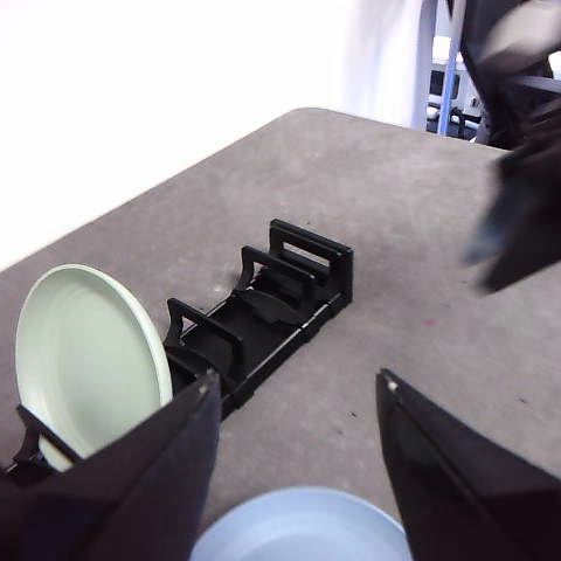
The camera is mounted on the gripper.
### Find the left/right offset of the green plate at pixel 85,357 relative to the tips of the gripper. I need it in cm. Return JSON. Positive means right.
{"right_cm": -18.8}

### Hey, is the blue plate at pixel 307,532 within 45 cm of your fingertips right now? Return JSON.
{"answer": true}

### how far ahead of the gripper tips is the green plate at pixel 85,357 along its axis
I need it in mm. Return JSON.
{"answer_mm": 302}

